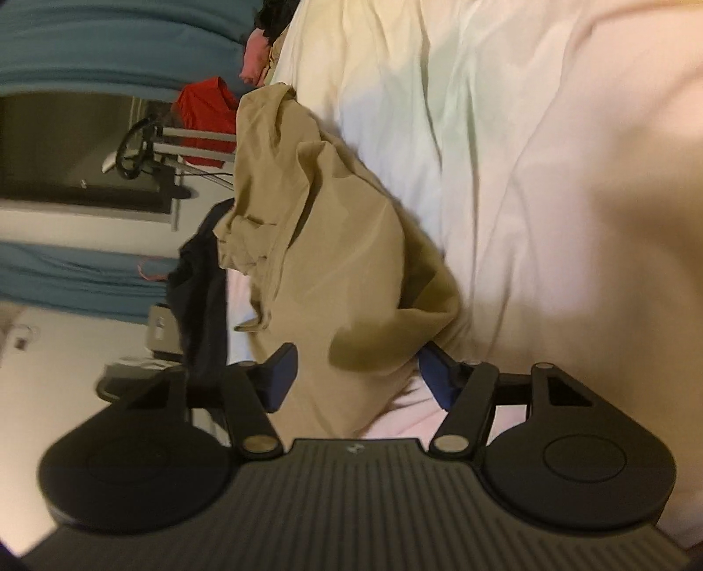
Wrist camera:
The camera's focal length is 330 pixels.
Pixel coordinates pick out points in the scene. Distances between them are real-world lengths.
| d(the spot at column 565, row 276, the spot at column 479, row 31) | 15 cm |
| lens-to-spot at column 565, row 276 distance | 11 cm |
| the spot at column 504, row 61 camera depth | 13 cm |
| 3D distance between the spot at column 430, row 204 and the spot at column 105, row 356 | 232 cm |
